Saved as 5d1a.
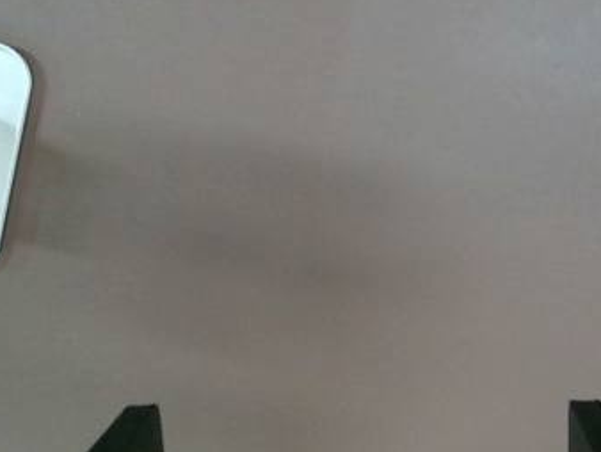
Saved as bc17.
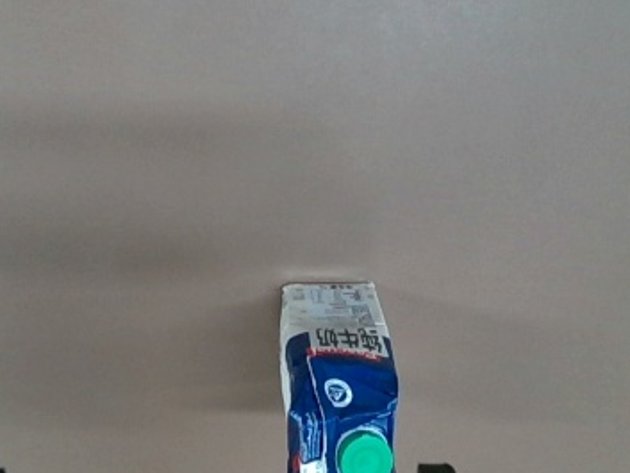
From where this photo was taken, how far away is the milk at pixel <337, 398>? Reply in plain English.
Roughly 40.3 centimetres from the viewpoint.
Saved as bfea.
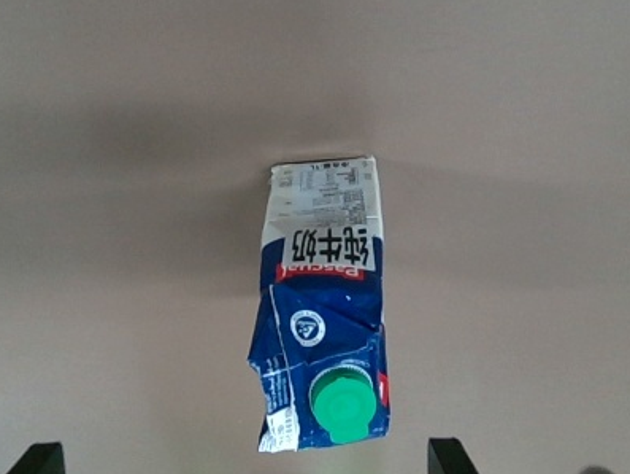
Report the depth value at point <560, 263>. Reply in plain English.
The depth is 48.7 centimetres.
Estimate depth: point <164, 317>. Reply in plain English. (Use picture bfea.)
52.5 centimetres or so.
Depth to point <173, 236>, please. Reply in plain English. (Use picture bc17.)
I'd estimate 56.0 centimetres.
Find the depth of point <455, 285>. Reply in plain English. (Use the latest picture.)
I'd estimate 50.0 centimetres.
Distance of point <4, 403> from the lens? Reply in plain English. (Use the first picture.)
Estimated at 73.5 centimetres.
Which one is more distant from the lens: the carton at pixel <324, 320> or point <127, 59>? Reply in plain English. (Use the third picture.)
The farther one is point <127, 59>.
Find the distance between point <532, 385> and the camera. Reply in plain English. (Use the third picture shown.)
The depth is 55.5 centimetres.
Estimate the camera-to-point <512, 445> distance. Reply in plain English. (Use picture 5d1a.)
Looks like 63.3 centimetres.
